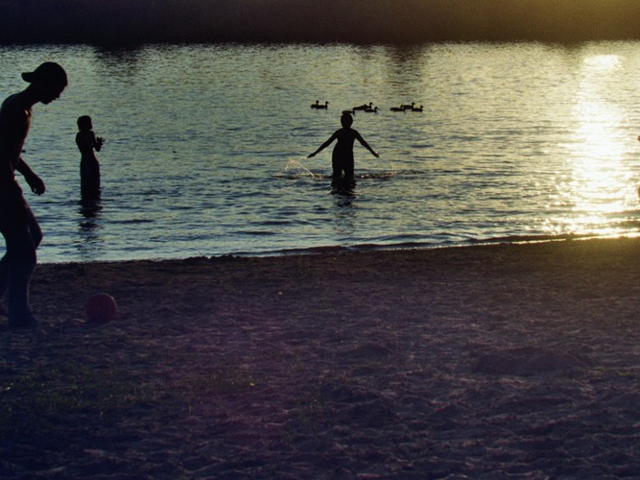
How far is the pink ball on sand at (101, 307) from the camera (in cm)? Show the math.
Endpoints: (85, 308), (117, 308)
True span ≈ 30.2 cm
Span in the image = 117 - 85 = 32 px
Focal length ≈ 990 px
Depth = focal length · true span / span in the image = 990 · 30.2 / 32 = 934.3 cm
